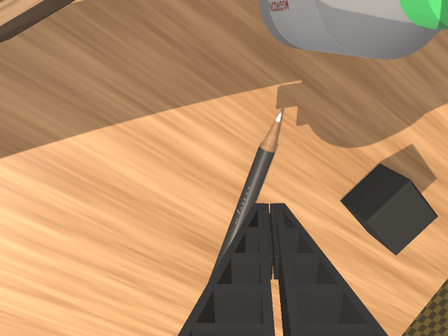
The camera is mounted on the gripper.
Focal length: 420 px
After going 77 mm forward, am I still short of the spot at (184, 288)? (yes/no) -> No.
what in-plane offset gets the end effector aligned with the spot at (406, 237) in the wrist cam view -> That's 86 mm to the right and 54 mm down.
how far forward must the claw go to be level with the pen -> It's 61 mm.
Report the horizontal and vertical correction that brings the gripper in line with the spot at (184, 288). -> Jog 46 mm to the left and 89 mm down.
